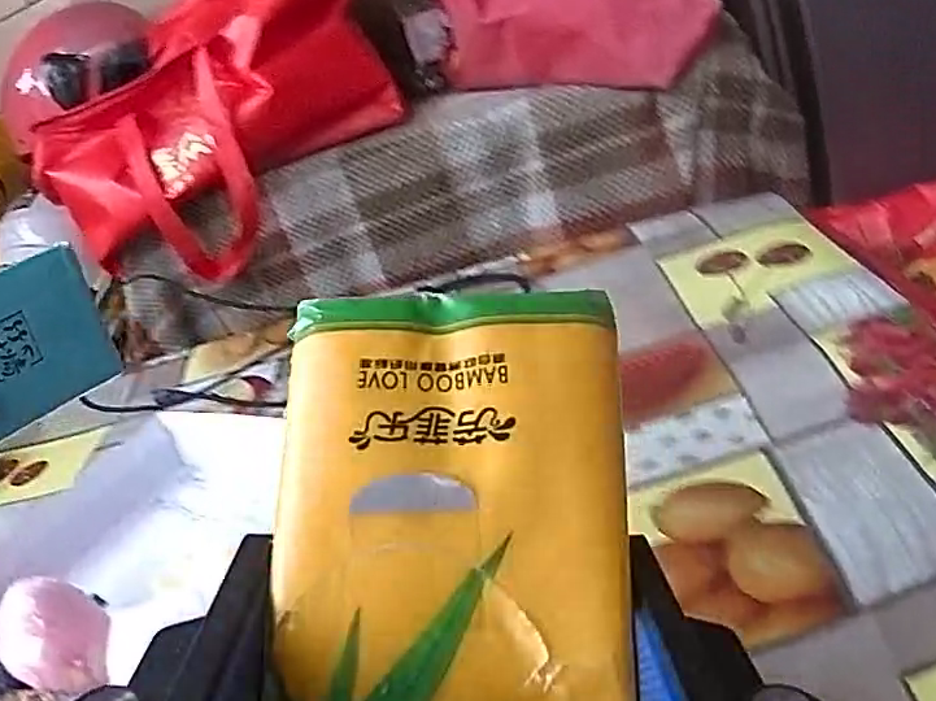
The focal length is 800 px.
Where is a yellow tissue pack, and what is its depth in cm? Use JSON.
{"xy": [449, 531], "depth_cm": 10.0}
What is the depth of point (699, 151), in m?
0.691
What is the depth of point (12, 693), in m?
0.316
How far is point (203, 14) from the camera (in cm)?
76.0
